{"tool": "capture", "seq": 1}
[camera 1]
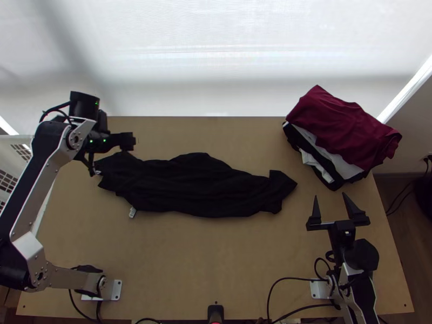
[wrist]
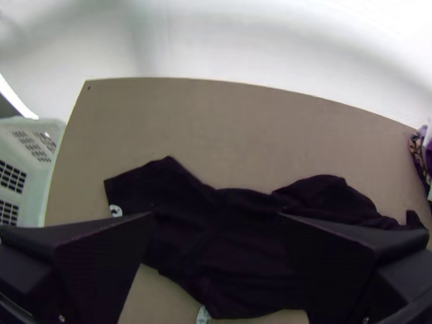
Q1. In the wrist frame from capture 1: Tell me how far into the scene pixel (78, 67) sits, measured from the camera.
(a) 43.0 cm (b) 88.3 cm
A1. (a) 43.0 cm

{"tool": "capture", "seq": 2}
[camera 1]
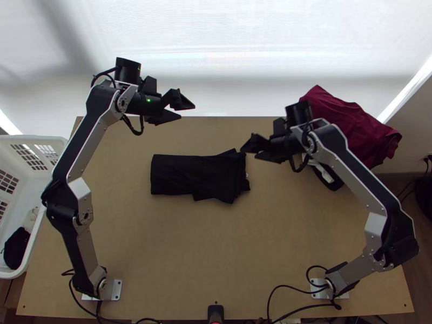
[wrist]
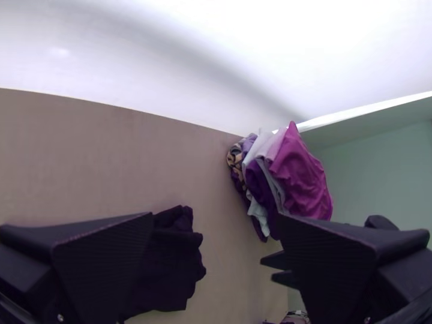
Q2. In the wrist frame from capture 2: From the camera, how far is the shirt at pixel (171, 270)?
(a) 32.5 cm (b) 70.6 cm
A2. (a) 32.5 cm

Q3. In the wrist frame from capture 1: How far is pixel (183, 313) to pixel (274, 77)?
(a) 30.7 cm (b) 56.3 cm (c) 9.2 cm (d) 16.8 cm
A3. (b) 56.3 cm

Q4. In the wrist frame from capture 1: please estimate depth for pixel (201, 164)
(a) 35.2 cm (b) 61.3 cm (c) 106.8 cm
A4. (a) 35.2 cm

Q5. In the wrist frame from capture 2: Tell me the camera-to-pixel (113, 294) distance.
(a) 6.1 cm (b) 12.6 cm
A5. (a) 6.1 cm

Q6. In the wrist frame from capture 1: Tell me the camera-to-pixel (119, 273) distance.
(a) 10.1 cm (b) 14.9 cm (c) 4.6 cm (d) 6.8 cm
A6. (d) 6.8 cm

